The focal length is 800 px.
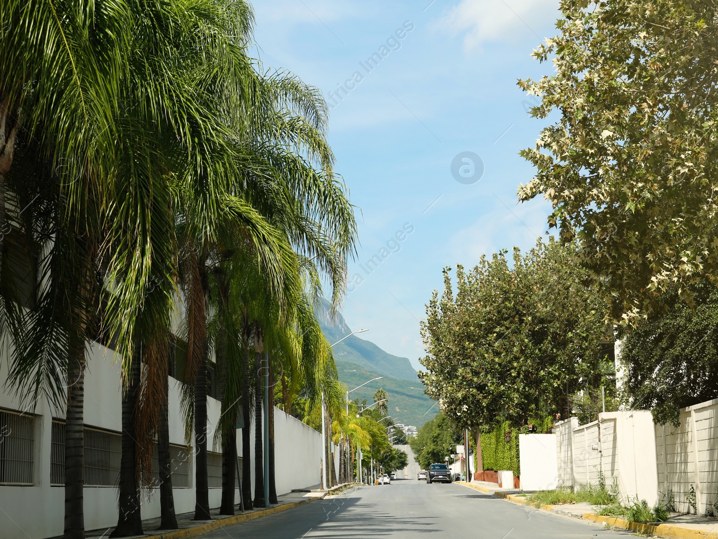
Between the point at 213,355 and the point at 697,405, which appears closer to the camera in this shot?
the point at 697,405

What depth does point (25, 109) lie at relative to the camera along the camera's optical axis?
32.2 ft

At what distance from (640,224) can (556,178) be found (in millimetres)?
1465

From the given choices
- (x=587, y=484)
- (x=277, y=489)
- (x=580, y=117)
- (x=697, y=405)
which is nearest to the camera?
(x=580, y=117)

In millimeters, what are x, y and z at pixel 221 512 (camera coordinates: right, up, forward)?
(-3973, -7042, 23118)

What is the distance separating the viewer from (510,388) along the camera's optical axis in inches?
1234

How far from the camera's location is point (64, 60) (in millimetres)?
8759

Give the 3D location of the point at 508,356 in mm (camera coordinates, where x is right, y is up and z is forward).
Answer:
(5862, -3406, 31225)

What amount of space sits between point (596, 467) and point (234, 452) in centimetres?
1087

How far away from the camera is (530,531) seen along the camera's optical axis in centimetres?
1569

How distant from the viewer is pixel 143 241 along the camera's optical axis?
9.41 meters

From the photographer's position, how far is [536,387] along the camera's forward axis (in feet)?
103

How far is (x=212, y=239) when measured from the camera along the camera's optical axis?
43.6 ft

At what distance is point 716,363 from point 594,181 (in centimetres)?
659

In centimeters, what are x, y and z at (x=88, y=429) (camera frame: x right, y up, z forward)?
(-623, -367, 1842)

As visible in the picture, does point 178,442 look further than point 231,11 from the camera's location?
Yes

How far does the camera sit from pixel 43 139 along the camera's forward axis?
32.0 ft

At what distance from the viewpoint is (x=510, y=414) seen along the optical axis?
32.9 m

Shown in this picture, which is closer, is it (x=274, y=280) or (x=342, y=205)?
(x=274, y=280)

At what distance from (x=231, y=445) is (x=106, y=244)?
48.0ft

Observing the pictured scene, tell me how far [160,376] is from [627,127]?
26.0ft

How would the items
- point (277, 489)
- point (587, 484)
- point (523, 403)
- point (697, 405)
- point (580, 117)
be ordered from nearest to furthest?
point (580, 117), point (697, 405), point (587, 484), point (523, 403), point (277, 489)

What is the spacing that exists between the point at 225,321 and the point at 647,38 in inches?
533
